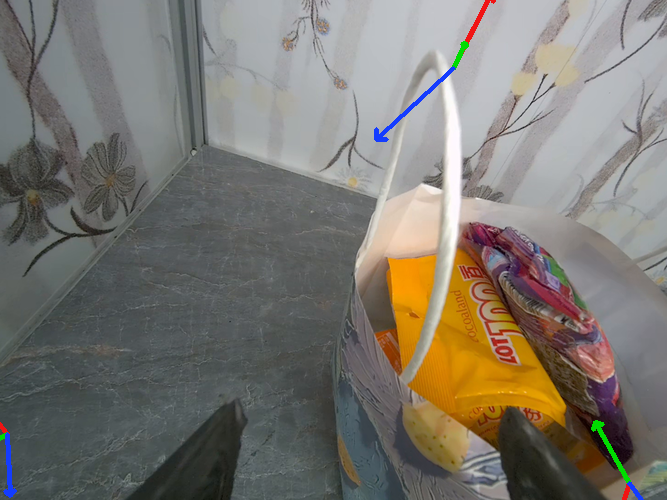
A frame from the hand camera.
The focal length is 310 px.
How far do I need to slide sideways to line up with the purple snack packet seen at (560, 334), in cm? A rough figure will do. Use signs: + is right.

+11

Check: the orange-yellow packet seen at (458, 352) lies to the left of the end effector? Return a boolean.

false

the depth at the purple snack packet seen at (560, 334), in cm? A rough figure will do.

17

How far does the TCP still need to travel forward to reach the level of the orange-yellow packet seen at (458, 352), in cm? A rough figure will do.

7

